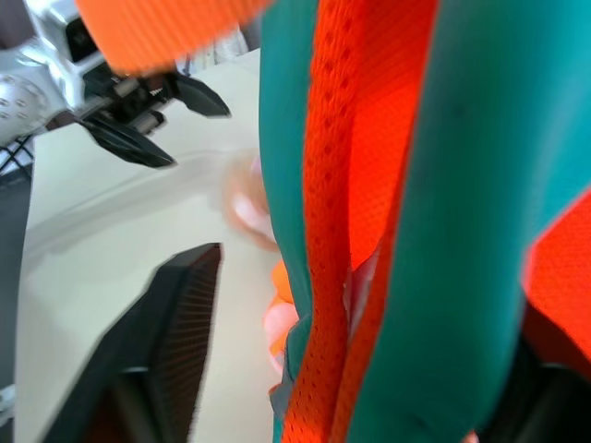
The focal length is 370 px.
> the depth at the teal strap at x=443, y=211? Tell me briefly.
I'd say 2.2 inches.
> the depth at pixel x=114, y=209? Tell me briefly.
I'd say 15.8 inches.
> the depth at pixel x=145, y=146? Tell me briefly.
I'd say 10.3 inches.
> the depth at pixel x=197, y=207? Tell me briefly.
I'd say 14.2 inches.
